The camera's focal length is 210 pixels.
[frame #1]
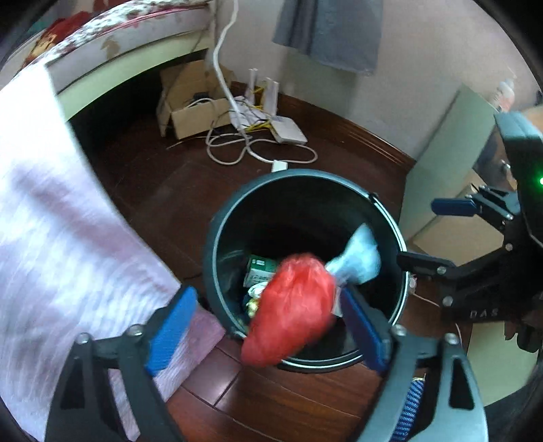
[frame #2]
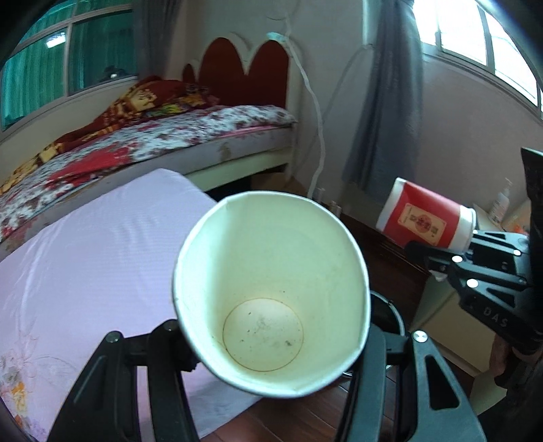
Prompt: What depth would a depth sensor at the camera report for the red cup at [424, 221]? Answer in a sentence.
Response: That's 126mm.

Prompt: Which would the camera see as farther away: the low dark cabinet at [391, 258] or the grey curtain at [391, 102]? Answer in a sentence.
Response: It would be the low dark cabinet.

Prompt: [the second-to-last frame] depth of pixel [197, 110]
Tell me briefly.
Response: Looks like 576mm.

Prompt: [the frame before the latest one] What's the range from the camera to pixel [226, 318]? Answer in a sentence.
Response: The camera is 165mm from pixel [226, 318].

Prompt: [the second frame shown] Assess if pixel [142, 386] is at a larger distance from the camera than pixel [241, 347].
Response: yep

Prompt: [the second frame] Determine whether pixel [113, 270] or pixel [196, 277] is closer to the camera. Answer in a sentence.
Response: Pixel [196, 277] is closest.

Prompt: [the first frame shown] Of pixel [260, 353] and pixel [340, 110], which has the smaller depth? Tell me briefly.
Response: Should be pixel [260, 353].

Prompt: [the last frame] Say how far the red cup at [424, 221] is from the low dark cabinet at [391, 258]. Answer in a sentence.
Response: They're about 924mm apart.

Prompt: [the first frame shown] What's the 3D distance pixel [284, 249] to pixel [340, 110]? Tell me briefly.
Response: Approximately 588mm.

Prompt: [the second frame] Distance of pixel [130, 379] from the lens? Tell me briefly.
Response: 52mm, roughly.

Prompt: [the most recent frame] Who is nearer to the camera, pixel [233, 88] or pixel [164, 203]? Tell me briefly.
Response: Looks like pixel [164, 203].

